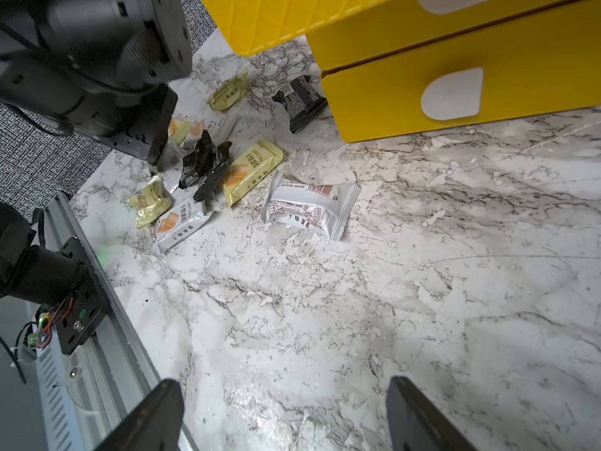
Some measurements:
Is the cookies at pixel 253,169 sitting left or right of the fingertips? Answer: Left.
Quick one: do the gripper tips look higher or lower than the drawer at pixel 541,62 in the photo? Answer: Lower.
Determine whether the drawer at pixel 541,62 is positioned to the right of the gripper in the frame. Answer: Yes.
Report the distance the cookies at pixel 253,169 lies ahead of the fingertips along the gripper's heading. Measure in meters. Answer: 0.257 m.
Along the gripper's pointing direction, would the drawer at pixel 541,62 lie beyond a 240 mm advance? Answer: No.
